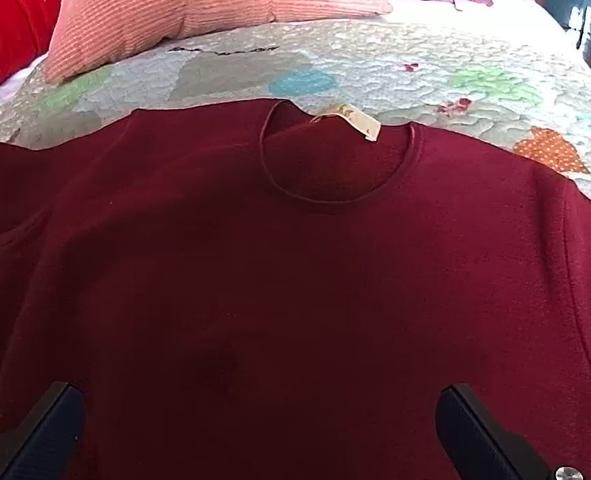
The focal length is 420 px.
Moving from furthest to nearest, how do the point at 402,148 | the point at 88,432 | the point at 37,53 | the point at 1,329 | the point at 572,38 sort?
the point at 572,38, the point at 37,53, the point at 402,148, the point at 1,329, the point at 88,432

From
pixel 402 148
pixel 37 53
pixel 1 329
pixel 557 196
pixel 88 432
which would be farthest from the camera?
pixel 37 53

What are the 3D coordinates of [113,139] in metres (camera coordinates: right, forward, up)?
(-0.131, 0.280, 0.076)

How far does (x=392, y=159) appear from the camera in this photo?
0.842 feet

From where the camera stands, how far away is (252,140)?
0.27 m

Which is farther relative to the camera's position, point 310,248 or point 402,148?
point 402,148

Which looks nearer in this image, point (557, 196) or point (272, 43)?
point (557, 196)

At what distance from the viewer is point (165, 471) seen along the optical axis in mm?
127

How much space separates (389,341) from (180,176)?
152 mm

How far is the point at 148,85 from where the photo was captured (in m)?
0.37

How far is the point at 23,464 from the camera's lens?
66mm

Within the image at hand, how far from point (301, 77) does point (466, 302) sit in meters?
0.26

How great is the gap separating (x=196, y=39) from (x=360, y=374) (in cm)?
41.6

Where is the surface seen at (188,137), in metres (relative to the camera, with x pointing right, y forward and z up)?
(-0.073, 0.279, 0.072)

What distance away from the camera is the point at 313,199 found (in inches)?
9.09

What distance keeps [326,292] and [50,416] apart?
0.416ft

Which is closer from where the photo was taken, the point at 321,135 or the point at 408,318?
the point at 408,318

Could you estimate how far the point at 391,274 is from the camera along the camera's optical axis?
191 millimetres

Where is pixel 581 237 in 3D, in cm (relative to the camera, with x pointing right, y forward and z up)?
(15.8, 19.2, 0.4)

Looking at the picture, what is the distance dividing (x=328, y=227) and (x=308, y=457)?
0.386 feet

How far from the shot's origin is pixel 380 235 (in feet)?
0.69

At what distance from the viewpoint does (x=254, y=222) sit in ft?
0.71

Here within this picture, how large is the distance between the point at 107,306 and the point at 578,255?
23.2 centimetres
